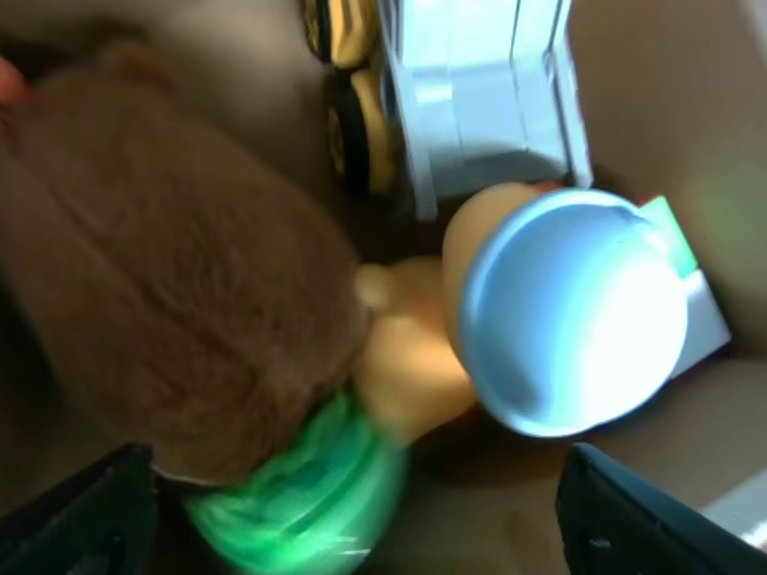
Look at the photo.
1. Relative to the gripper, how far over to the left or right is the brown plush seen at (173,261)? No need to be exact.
left: 4 centimetres
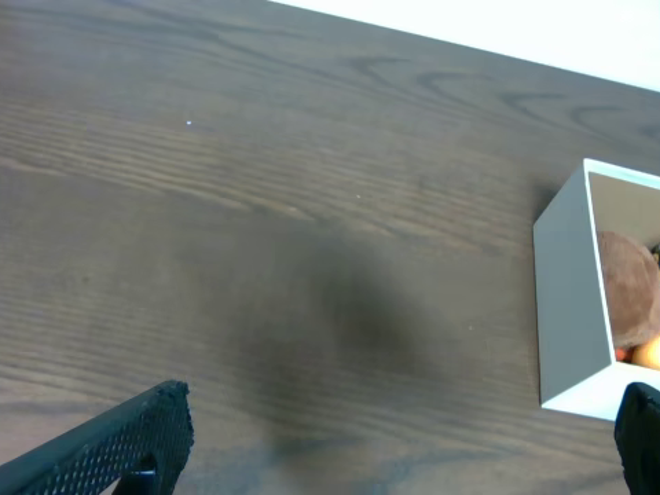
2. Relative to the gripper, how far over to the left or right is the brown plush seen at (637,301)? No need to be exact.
right: 18 centimetres
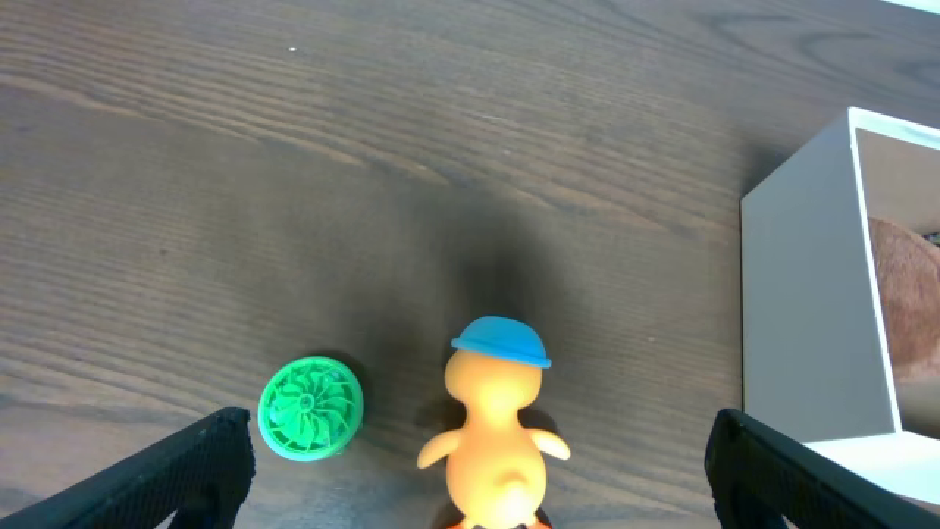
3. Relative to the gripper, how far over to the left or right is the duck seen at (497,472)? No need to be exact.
right: 1 centimetre
